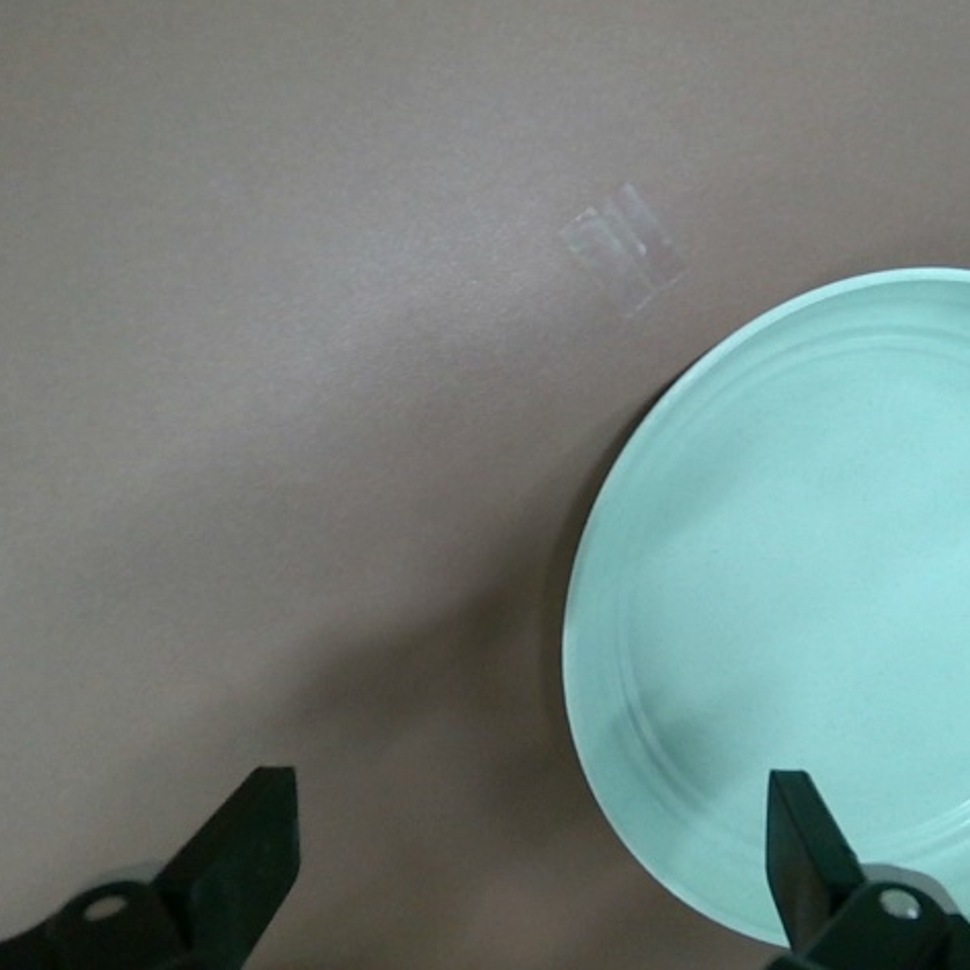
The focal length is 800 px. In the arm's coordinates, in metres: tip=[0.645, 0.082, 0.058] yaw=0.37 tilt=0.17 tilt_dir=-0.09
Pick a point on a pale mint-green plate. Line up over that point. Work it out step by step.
Pale mint-green plate: at (899, 548)
Going straight down, the gripper lands at: (514, 667)
Offset right in the image ≈ 0.116 m
Offset up in the image ≈ 0.029 m
Image right, in the arm's axes = (cos(yaw), sin(yaw)) = (cos(0.37), sin(0.37)) = (0.932, 0.362)
Image up, in the arm's axes = (-sin(yaw), cos(yaw)) = (-0.362, 0.932)
Move = offset right × image right + offset up × image up = 0.116 × (0.932, 0.362) + 0.029 × (-0.362, 0.932) = (0.098, 0.069) m
Target = tip + move = (0.645, 0.082) + (0.098, 0.069) = (0.743, 0.151) m
Length of the move = √(0.098² + 0.069²) = 0.120 m
Already lined up (within 0.02 m)? 0.120 ≥ 0.02, so no
